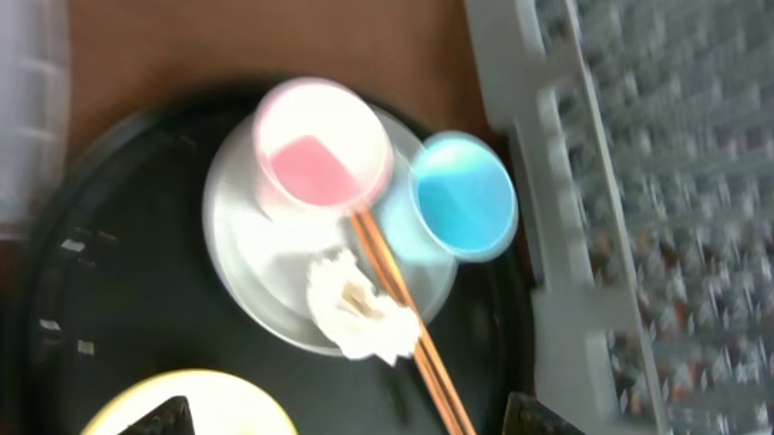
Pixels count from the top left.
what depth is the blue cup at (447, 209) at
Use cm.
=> 32.9 centimetres.
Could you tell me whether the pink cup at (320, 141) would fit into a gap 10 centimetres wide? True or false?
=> True.
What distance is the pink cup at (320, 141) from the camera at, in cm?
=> 28.2 centimetres.
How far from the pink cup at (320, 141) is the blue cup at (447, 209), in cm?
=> 10.6 centimetres.
